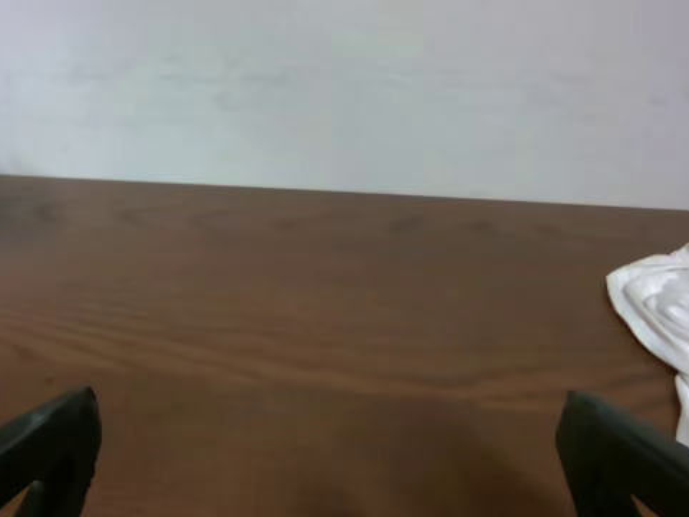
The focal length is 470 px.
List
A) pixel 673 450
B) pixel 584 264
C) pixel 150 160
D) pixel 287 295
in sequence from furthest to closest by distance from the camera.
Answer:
pixel 150 160
pixel 584 264
pixel 287 295
pixel 673 450

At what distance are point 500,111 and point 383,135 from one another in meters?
0.14

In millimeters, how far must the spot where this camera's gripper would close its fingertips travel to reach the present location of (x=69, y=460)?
48

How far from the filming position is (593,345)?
36.7cm

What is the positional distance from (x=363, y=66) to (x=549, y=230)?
0.925ft

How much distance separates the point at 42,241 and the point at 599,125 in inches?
25.16

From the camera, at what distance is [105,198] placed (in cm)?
58.7

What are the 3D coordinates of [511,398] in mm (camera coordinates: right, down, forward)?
(113, 95, 319)

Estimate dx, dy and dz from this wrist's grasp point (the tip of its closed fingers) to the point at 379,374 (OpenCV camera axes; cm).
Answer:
(2.9, 4.8, 24.1)

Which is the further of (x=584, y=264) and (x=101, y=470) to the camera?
(x=584, y=264)

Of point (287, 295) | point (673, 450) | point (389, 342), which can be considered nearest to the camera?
point (673, 450)

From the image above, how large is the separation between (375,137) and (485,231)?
0.587 ft

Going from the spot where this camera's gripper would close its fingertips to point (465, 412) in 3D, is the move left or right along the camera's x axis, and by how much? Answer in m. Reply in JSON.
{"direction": "right", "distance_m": 0.083}

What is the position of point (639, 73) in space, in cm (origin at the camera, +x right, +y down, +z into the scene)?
(32.2, -20.2, 51.6)

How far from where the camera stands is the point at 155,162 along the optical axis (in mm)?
629

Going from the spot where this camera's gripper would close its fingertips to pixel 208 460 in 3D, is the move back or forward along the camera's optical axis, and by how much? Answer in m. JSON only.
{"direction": "forward", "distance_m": 0.178}

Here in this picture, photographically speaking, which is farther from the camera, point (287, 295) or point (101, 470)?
point (287, 295)

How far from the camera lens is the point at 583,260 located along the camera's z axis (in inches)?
18.66

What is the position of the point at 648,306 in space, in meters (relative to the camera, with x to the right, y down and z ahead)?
(0.237, 0.038, 0.370)

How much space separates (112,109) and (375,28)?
354 millimetres

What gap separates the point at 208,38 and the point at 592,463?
585 mm

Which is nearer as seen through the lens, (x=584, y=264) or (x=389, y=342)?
(x=389, y=342)

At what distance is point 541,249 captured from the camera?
493 millimetres

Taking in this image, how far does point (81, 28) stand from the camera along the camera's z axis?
1.816 feet

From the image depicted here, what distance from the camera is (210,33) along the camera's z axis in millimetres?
542

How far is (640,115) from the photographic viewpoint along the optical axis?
0.54 m

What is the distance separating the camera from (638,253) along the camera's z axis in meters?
0.49
